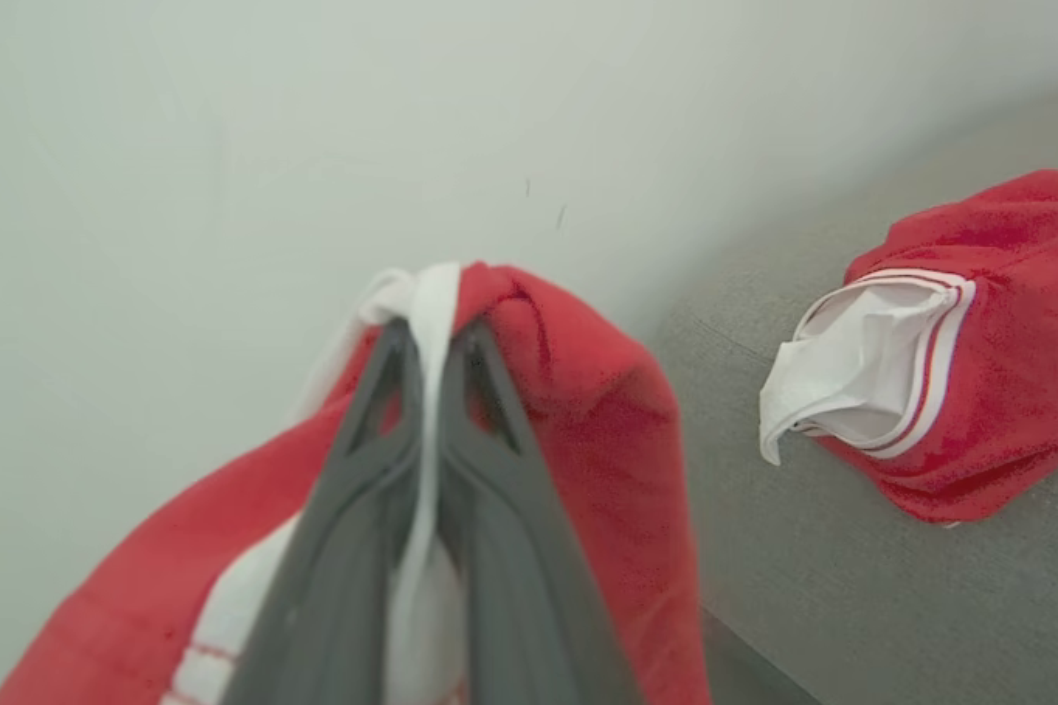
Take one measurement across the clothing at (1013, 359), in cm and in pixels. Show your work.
True size ≈ 14.6 cm
Endpoints: (957, 202), (1053, 470)
Size in the image = √((1053 - 957)² + (470 - 202)²) = 285 px
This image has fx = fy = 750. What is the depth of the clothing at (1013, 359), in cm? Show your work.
Distance from the camera = focal length · true size / size in the image = 750 · 14.6 / 285 = 38.4 cm
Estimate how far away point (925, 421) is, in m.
0.37
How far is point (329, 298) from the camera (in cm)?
53.0
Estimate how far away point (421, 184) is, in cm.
53.9
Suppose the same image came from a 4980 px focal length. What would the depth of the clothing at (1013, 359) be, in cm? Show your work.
Distance from the camera = focal length · true size / size in the image = 4980 · 14.6 / 285 = 255.1 cm
